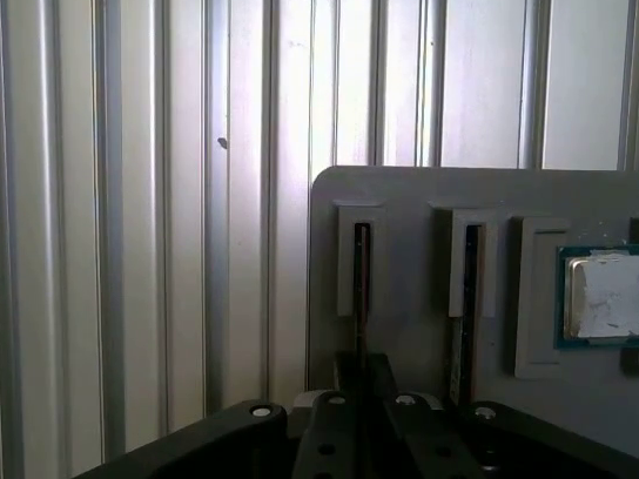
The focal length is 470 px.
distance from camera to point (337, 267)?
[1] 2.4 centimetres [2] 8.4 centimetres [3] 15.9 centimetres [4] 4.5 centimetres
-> 3
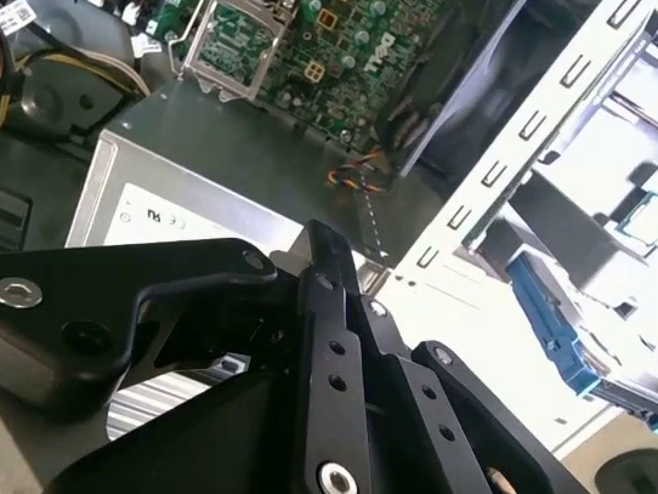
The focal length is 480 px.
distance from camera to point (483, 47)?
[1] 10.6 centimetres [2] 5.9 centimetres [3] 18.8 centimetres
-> 3
